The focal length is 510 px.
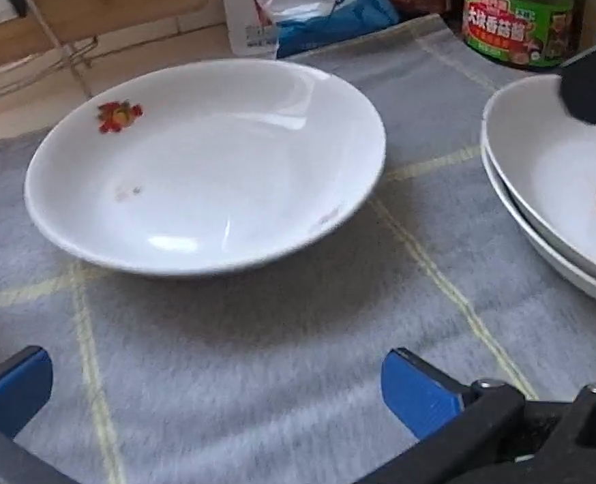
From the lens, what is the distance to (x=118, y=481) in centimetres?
15.4

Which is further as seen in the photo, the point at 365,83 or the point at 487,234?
the point at 365,83

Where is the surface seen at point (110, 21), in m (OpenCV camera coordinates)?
(-0.128, -0.156, 0.317)

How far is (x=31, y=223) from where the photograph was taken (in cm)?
24.8

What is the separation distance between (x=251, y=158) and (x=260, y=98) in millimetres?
52

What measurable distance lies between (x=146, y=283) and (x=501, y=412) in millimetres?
168

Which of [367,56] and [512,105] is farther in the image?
[367,56]

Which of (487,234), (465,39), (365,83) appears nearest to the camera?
(487,234)

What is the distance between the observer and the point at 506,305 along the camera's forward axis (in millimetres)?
196

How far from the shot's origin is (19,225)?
0.809 feet

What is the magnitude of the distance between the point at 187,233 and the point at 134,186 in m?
0.046

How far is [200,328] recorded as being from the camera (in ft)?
0.650

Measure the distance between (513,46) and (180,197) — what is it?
294 mm

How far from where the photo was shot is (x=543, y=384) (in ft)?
0.558

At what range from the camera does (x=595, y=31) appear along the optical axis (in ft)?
1.165

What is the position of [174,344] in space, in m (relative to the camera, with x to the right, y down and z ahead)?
(-0.048, 0.041, 0.194)

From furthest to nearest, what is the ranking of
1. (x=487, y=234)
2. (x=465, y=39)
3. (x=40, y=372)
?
(x=465, y=39) → (x=487, y=234) → (x=40, y=372)

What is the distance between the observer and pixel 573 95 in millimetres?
131

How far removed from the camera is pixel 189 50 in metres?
0.398

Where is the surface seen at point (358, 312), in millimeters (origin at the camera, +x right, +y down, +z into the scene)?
(24, 27, 197)

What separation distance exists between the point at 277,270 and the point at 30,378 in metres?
0.122

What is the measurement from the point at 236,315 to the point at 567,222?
16.5 cm

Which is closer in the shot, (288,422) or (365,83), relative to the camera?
(288,422)
